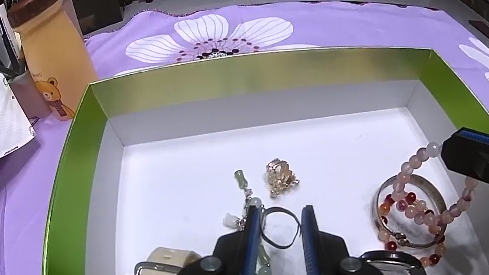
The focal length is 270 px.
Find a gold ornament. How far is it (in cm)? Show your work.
Location: (280, 177)
Edges: (269, 162), (285, 191)
Span in pixels = sqrt((285 - 269)**2 + (191 - 162)**2) = 33 px
Physical span ~ 2.4 cm
Depth = focal length * physical span / span in pixels = 270 * 2.4 / 33 = 19.6 cm
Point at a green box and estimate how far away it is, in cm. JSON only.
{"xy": [74, 138], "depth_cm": 12.5}
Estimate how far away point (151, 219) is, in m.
0.169
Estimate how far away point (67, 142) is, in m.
0.118
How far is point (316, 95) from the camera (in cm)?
21.0
